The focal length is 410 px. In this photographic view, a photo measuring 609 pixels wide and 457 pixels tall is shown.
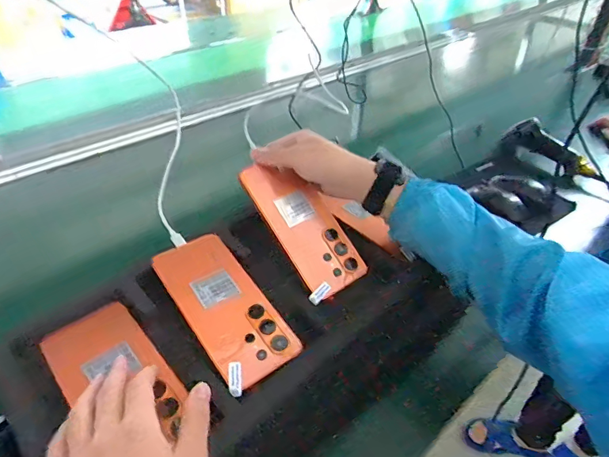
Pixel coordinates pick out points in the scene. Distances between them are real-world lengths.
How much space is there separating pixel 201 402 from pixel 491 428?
3.501 feet

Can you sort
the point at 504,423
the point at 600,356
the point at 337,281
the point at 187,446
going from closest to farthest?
the point at 187,446, the point at 600,356, the point at 337,281, the point at 504,423

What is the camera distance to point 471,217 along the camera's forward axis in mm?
423

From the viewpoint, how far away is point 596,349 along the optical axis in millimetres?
355

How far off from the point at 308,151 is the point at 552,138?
621mm

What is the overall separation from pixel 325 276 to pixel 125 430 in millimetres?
236

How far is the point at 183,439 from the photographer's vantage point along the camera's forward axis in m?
0.285

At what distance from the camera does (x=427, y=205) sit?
442 millimetres

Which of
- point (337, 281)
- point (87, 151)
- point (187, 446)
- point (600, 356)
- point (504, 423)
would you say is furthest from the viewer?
point (504, 423)

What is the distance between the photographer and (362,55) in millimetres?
1902

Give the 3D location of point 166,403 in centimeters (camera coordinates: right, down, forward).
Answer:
(-11.1, 14.0, 33.1)

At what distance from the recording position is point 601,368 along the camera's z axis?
35.6 cm

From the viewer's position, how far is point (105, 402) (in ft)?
0.993

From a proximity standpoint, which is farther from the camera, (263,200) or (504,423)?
(504,423)

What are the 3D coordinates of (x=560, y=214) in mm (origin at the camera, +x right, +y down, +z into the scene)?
(500, -28, 804)

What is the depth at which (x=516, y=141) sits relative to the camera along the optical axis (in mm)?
909

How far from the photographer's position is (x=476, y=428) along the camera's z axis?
112.4 cm

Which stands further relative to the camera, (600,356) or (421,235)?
(421,235)

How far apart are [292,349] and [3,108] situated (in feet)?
3.905

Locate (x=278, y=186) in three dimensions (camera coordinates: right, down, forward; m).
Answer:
(-0.030, -0.049, 0.473)

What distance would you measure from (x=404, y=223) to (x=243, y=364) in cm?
22.5

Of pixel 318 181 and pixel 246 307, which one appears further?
pixel 318 181

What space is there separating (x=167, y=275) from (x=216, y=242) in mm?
69
